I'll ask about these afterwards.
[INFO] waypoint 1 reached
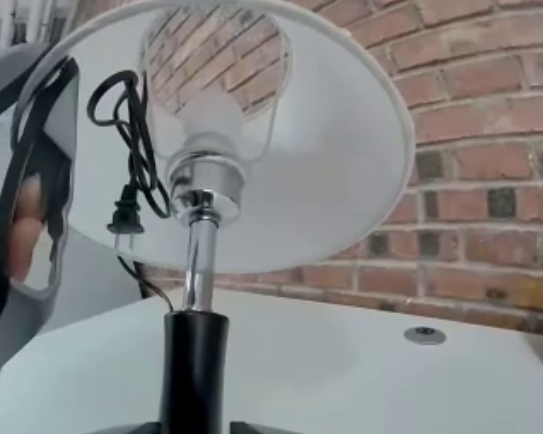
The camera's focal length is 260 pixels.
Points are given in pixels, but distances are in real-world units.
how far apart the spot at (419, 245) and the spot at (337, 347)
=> 214 millimetres
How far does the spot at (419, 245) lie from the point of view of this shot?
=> 421 millimetres
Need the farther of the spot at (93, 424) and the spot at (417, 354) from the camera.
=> the spot at (417, 354)
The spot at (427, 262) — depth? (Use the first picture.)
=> 412 millimetres
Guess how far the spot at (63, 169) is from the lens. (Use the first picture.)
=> 86 millimetres
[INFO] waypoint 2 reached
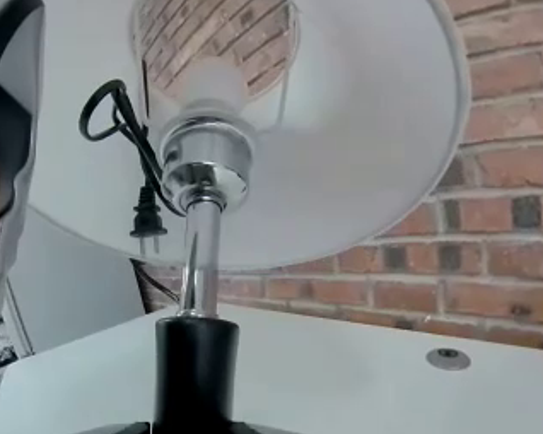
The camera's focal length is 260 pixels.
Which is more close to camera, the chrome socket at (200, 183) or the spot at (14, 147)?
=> the spot at (14, 147)
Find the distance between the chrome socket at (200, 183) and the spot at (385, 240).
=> 387 millimetres
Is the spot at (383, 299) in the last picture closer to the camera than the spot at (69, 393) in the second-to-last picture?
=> no
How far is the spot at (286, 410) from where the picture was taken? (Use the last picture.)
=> 236 millimetres
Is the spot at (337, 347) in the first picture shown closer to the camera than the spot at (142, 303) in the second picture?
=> yes
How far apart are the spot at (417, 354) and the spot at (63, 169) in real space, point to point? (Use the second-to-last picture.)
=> 393 millimetres
